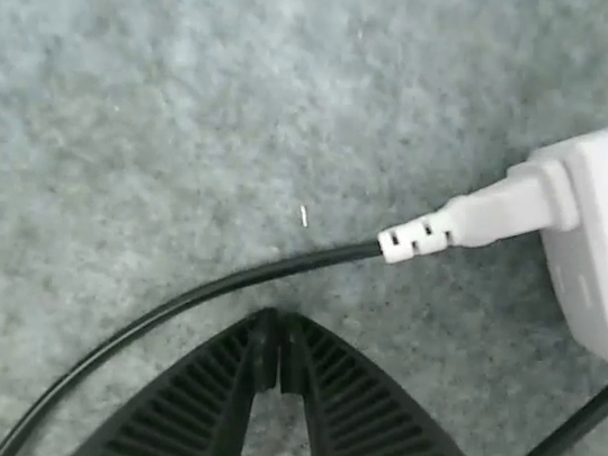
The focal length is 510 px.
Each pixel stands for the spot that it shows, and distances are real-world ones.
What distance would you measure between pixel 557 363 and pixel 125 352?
0.10 meters

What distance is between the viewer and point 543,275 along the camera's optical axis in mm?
123

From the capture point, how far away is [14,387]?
11.2 cm

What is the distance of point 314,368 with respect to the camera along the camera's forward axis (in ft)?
0.33

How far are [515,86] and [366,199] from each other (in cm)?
4.2

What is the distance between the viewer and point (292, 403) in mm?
120

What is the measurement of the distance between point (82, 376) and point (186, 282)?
31 millimetres

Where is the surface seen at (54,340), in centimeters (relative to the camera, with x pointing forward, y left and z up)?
(11.2, 5.5, -2.5)

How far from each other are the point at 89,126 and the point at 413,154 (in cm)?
7.0

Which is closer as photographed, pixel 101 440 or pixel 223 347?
pixel 101 440

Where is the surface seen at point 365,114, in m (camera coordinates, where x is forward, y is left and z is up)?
(0.113, -0.014, 0.025)

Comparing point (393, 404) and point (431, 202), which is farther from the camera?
point (431, 202)

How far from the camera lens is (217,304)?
0.378 feet

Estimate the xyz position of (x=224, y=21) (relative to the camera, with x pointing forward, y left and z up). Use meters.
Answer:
(0.107, 0.016, 0.043)

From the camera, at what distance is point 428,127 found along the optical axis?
115 millimetres

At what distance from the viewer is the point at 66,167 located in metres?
0.11

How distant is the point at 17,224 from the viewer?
108mm

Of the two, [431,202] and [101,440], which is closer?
[101,440]

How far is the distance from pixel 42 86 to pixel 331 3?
2.43 inches

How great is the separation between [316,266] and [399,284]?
0.067 feet

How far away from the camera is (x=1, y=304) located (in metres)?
0.11
